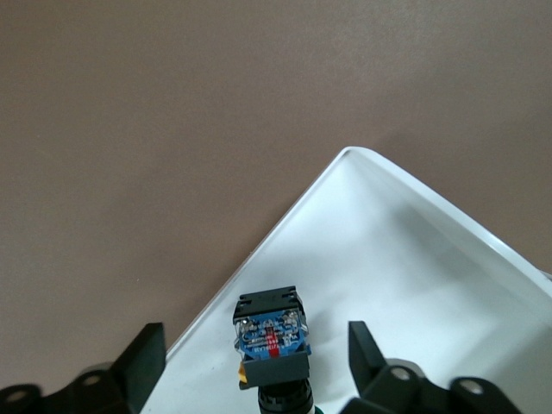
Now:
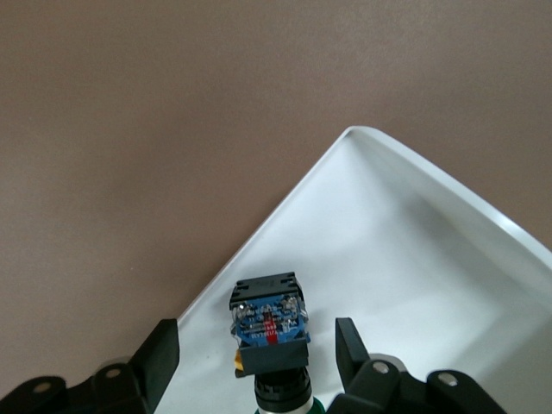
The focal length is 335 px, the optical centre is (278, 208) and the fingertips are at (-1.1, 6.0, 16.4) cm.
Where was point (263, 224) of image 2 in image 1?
[264, 241]
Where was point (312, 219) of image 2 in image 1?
[311, 235]
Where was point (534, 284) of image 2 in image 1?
[523, 294]
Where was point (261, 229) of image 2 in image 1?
[263, 246]
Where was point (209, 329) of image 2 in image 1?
[213, 341]
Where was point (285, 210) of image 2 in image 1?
[285, 227]
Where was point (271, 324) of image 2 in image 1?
[272, 338]
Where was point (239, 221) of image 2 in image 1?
[241, 232]
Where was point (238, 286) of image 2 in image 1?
[241, 301]
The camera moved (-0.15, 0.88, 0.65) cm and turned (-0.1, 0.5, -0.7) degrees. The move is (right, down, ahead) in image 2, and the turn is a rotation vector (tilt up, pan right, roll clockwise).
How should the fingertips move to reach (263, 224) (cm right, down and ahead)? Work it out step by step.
Same point in image 1: (264, 241)
Lens distortion: small
Without the rotation = (264, 241) rotated by (0.1, -0.5, 0.7) degrees = (261, 240)
Disparity in y = 240 - 224 = 16 px
Pixels from centre = 240 - 208 = 32 px
Depth = (focal length · move down - pixels from centre · move ahead) / disparity = (335 · 0.88 - 32 · 0.65) / 16 = (294.8 - 20.8) / 16 = 274 / 16 = 17.1 cm
Right of the camera = (x - centre x) · depth / focal length = (263 - 278) · 17.1 / 335 = -0.8 cm
Down from the camera = (y - centre y) · depth / focal length = (224 - 208) · 17.1 / 335 = 0.8 cm
From the fingertips = (right, down, depth) - fingertips = (-0.8, 0.8, 17.1) - (-1.1, 6.0, 16.4) = (0.3, -5.2, 0.7) cm
Would closing now pinch that exact spot? no
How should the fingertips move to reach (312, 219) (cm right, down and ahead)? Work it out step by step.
Same point in image 1: (311, 235)
Lens distortion: small
Without the rotation = (311, 235) rotated by (0.1, -0.5, 0.7) degrees = (308, 235)
Disparity in y = 235 - 219 = 16 px
Pixels from centre = 235 - 208 = 27 px
Depth = (focal length · move down - pixels from centre · move ahead) / disparity = (335 · 0.88 - 27 · 0.65) / 16 = (294.8 - 17.55) / 16 = 277.25 / 16 = 17.3 cm
Right of the camera = (x - centre x) · depth / focal length = (312 - 278) · 17.3 / 335 = 1.8 cm
Down from the camera = (y - centre y) · depth / focal length = (219 - 208) · 17.3 / 335 = 0.6 cm
From the fingertips = (right, down, depth) - fingertips = (1.8, 0.6, 17.3) - (-1.1, 6.0, 16.4) = (2.9, -5.4, 0.9) cm
Would closing now pinch that exact spot? no
